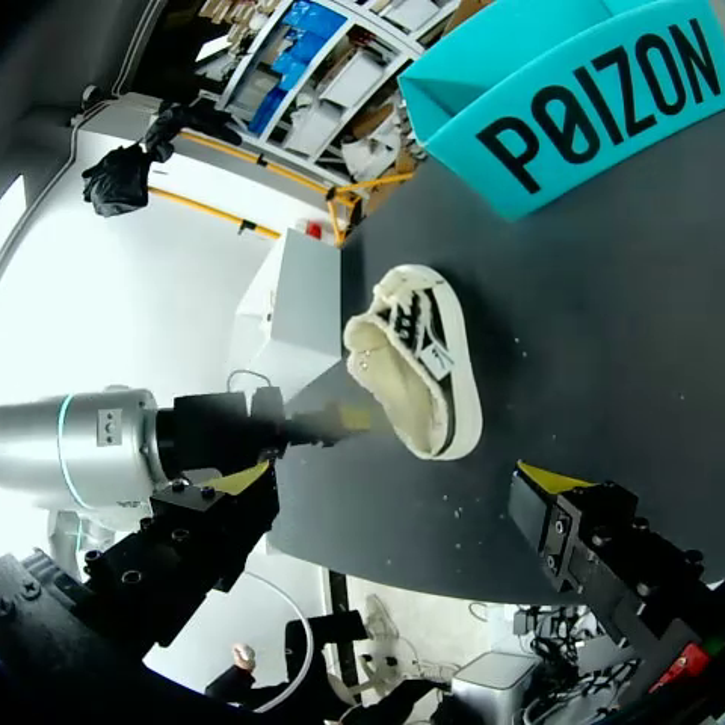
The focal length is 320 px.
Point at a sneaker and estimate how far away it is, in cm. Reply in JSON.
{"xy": [405, 343], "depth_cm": 30.4}
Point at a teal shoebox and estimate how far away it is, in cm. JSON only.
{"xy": [517, 132], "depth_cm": 22.5}
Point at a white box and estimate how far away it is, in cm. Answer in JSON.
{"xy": [319, 121], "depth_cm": 163.5}
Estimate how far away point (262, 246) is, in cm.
199.0
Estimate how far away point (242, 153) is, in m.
1.555
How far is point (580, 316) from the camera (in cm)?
25.8
